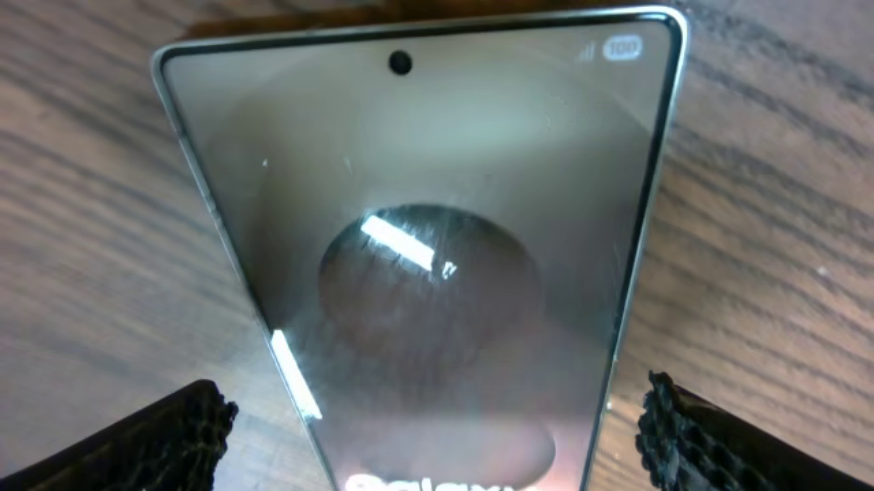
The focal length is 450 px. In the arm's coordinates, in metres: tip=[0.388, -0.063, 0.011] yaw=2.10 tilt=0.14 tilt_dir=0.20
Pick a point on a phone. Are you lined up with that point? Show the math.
Phone: pixel (424, 156)
Where the gripper would land: (437, 354)
Error right in the image ≈ -0.003 m
Error up in the image ≈ 0.050 m
Image right, in the arm's axes = (cos(yaw), sin(yaw)) = (cos(2.10), sin(2.10)) = (-0.505, 0.863)
Image up, in the arm's axes = (-sin(yaw), cos(yaw)) = (-0.863, -0.505)
Move = error right * image right + error up * image up = -0.003 * (-0.505, 0.863) + 0.050 * (-0.863, -0.505) = (-0.042, -0.028) m
New position = tip + move = (0.388, -0.063) + (-0.042, -0.028) = (0.346, -0.091) m
Distance to move = sqrt((-0.042)^2 + (-0.028)^2) = 0.050 m
Lined up (within 0.02 m)? 0.050 >= 0.02, so no
